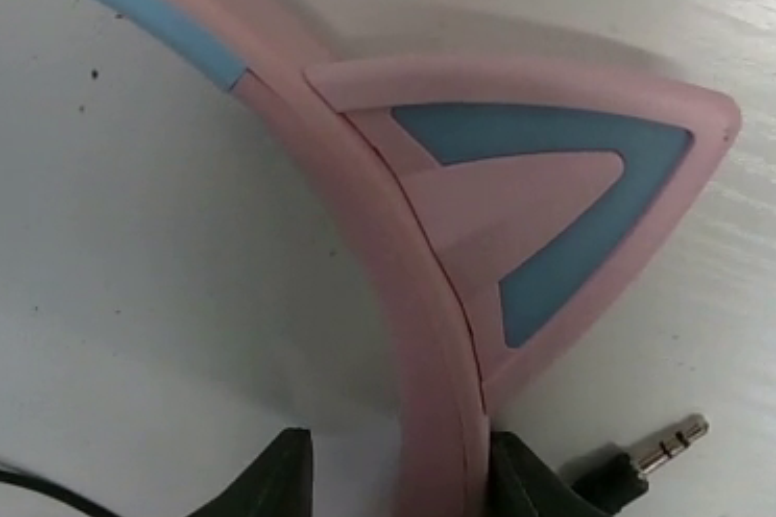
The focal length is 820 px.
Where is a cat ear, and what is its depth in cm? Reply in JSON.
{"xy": [547, 174], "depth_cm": 11.2}
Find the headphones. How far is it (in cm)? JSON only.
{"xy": [501, 190], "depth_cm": 11.2}
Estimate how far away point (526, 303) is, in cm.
11.9
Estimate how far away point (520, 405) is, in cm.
14.5
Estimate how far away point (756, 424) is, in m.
0.138
